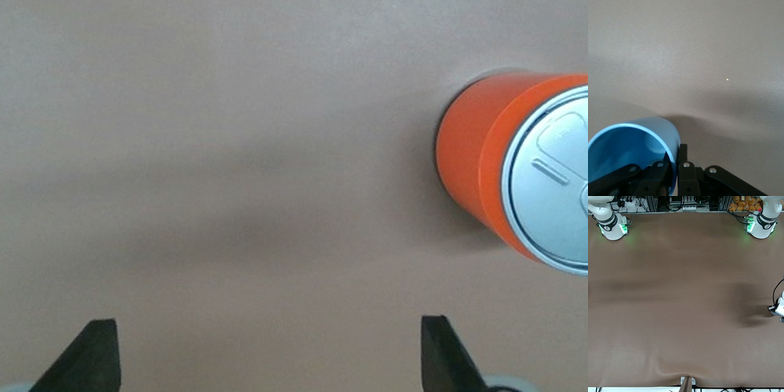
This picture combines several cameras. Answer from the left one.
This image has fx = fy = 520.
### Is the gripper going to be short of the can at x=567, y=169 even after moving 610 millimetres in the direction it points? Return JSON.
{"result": false}

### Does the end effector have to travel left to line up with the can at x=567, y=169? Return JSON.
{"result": false}

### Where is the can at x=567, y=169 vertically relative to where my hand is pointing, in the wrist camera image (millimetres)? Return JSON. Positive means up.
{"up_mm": 2}

